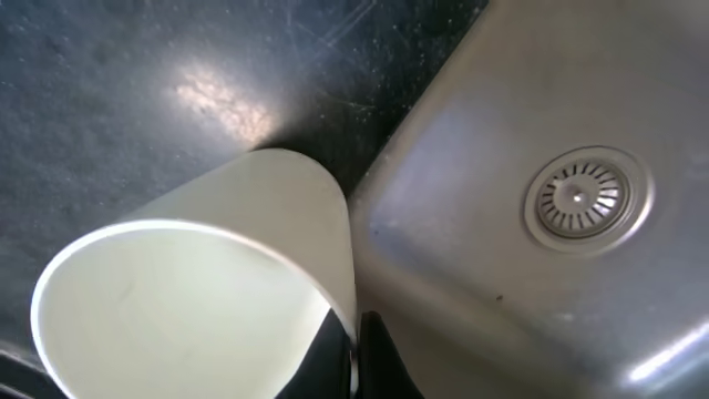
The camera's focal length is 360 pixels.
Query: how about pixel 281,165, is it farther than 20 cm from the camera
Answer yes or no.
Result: No.
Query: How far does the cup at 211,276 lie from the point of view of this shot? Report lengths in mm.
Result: 136 mm.
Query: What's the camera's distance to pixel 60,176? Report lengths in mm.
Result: 169 mm.
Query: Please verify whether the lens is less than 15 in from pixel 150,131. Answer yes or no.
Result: Yes.
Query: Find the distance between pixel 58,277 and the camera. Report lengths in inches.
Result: 3.3 in.
